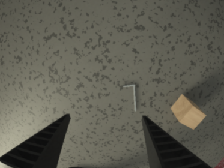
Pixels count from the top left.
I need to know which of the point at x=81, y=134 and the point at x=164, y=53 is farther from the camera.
The point at x=81, y=134

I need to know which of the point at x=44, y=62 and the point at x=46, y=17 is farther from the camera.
The point at x=44, y=62

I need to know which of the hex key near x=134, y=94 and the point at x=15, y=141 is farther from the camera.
The point at x=15, y=141

